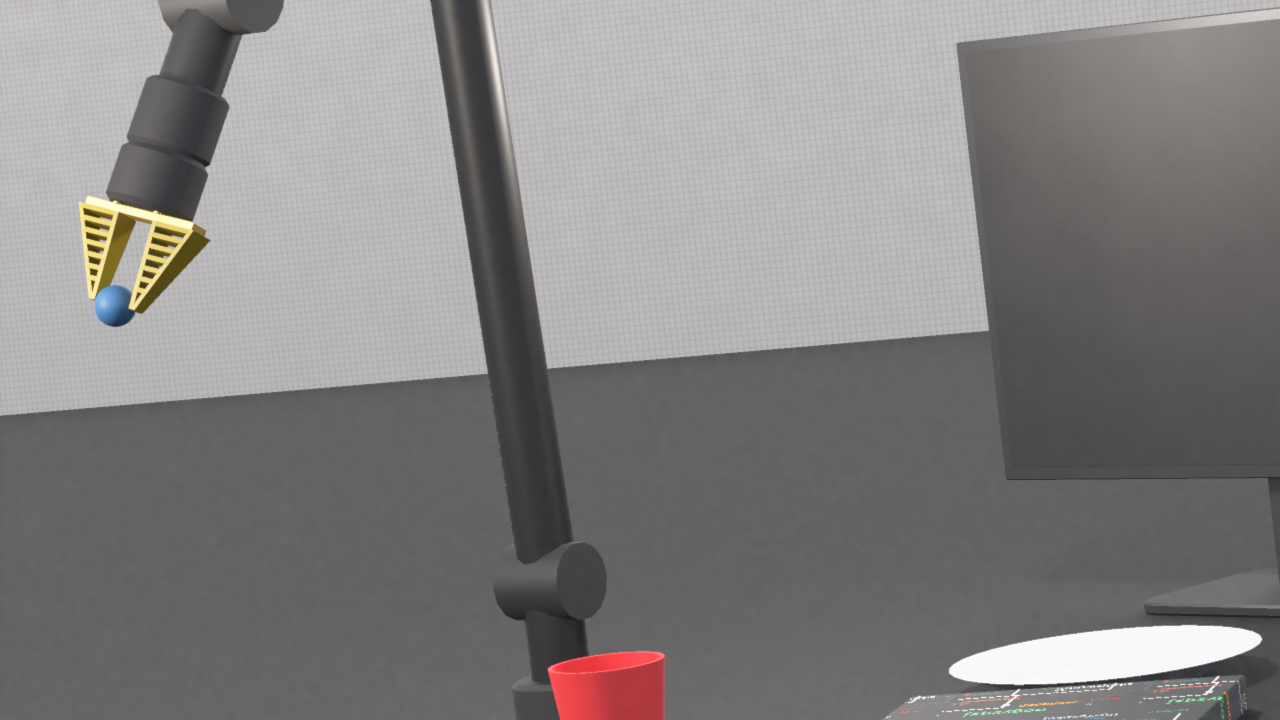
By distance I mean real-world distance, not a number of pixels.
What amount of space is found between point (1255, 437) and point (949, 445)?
150.4 cm

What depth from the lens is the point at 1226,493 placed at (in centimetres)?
420.8

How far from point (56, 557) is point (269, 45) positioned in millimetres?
2222

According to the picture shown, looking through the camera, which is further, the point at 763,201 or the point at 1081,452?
the point at 763,201

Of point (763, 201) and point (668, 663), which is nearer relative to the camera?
point (668, 663)

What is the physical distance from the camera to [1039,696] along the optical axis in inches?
117.99

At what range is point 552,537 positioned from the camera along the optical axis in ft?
10.691

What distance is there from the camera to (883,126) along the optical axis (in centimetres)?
660.1

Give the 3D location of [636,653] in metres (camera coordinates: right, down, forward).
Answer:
(-0.002, 0.201, 2.935)

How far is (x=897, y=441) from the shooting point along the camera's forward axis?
16.679ft

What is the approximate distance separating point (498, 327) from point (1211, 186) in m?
0.625

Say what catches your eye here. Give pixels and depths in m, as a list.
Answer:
- ball (114, 306): 2.934 m

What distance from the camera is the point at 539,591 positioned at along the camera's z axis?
3253mm

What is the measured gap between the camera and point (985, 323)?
258.72 inches

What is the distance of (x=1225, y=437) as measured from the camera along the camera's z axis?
3.494 m

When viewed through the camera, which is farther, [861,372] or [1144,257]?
[861,372]

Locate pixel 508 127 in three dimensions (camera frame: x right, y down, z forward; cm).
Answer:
(-10.0, -17.6, 323.9)

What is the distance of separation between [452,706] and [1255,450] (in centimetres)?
68.3
